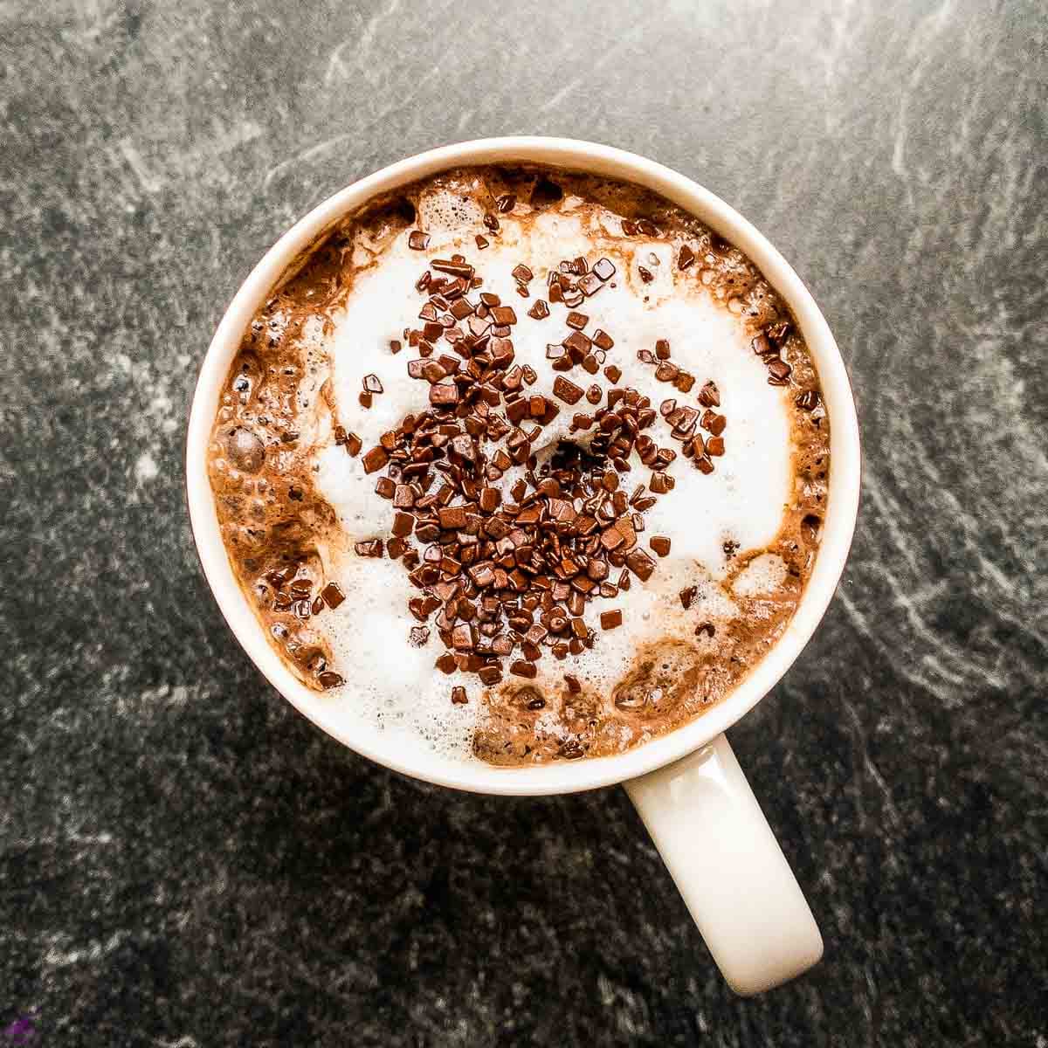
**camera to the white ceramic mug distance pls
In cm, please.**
20.0 centimetres.

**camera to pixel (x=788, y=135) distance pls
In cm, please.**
25.1 centimetres.

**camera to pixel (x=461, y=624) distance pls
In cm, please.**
20.8 centimetres.

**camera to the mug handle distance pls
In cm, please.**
19.8 centimetres.

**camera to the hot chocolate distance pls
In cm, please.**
20.6 centimetres.

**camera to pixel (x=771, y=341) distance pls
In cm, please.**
21.0 centimetres.

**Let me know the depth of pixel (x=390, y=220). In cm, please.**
21.0 centimetres.

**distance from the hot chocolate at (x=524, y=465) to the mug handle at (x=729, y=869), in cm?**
5.8 centimetres.

